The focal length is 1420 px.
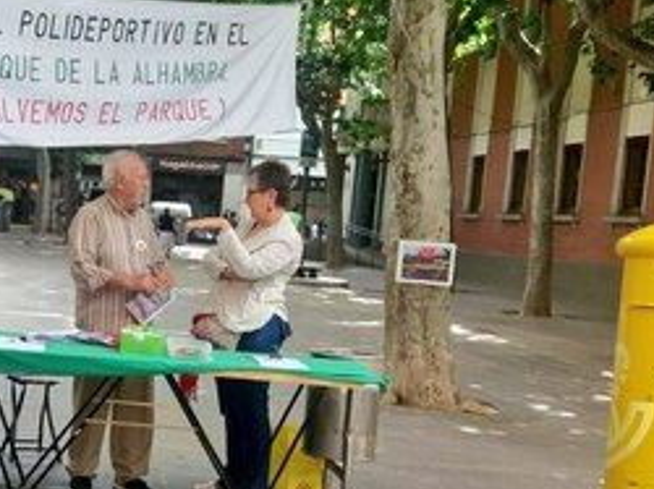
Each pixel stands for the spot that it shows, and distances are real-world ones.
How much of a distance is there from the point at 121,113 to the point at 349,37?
1994 centimetres

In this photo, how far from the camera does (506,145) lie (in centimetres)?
3358

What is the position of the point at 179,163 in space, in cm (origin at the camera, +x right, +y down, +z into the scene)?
(-622, -342, 5968)

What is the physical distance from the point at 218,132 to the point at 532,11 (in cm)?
1738

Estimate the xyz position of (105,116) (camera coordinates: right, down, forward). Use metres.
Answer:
(-1.14, -0.66, 7.29)

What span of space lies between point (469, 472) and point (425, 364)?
246 centimetres

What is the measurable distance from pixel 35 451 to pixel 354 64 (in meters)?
23.5

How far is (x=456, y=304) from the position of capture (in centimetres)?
2636

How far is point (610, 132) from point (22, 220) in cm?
3545

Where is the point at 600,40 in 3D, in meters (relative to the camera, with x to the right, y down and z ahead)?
(3.41, -2.56, 18.77)

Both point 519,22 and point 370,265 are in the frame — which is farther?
point 370,265

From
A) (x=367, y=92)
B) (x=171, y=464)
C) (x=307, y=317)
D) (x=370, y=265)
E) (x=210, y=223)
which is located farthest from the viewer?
(x=370, y=265)

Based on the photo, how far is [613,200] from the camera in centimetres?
2649

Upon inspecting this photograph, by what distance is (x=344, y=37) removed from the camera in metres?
28.8

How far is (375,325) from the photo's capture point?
794 inches

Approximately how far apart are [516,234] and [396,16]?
847 inches

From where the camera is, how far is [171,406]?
34.6 ft

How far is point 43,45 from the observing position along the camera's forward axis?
7110 mm

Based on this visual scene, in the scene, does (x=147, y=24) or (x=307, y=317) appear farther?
(x=307, y=317)

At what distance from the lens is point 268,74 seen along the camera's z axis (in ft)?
25.9

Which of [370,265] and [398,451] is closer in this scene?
[398,451]

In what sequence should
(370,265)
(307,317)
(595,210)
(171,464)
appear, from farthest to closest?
(370,265) > (595,210) > (307,317) > (171,464)

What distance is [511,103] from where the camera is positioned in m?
33.5
